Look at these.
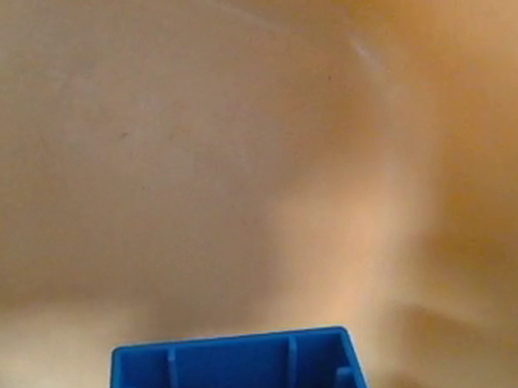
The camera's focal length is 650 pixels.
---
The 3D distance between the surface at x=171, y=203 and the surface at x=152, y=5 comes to 4 cm.
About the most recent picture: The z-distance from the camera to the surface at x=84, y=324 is 12 cm.
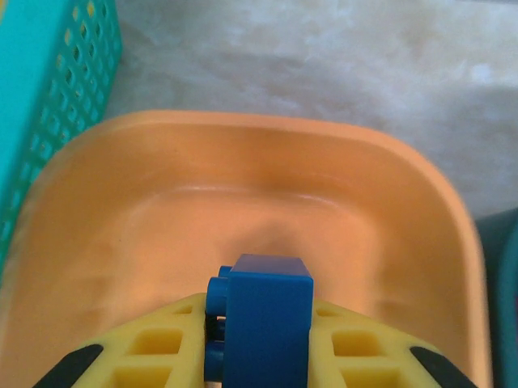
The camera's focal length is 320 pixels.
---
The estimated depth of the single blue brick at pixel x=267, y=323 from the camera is 7 cm.
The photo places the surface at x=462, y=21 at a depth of 20 cm.
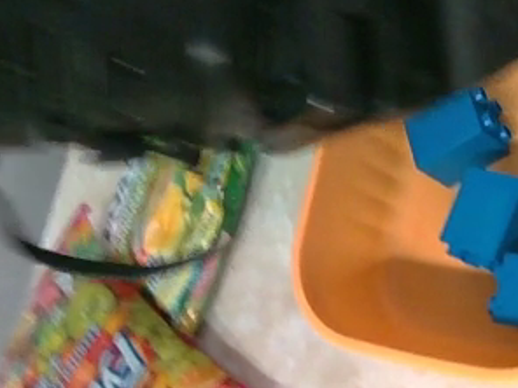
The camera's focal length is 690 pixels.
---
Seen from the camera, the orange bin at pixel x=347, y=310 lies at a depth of 34 cm.
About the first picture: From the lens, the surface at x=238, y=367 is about 9 cm away.
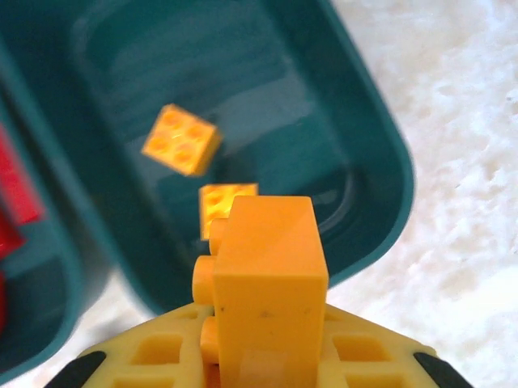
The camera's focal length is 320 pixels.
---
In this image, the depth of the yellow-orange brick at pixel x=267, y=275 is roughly 5 cm.
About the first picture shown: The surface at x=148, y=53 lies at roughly 12 cm from the camera.
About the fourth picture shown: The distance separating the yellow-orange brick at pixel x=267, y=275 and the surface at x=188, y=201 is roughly 19 cm.
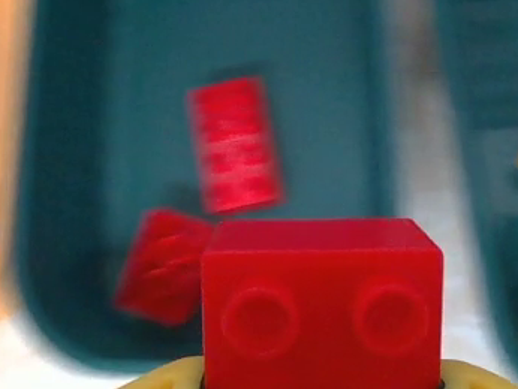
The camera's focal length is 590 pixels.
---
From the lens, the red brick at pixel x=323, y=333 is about 8 cm away.
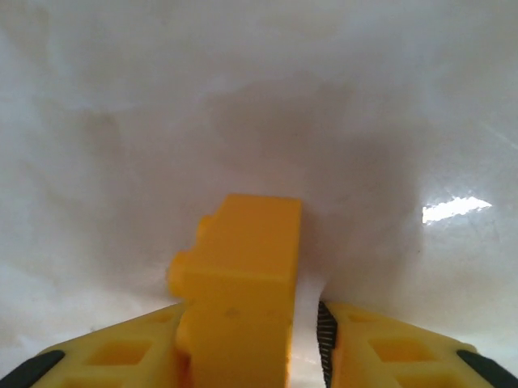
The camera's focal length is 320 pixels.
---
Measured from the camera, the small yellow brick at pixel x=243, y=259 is 6 cm away.
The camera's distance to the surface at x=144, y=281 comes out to 10 cm.
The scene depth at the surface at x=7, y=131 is 9 cm.
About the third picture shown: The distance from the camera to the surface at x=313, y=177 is 35 cm.
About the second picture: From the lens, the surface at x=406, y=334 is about 7 cm away.
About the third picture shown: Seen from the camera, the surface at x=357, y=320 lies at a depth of 34 cm.
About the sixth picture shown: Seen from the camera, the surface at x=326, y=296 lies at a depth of 9 cm.
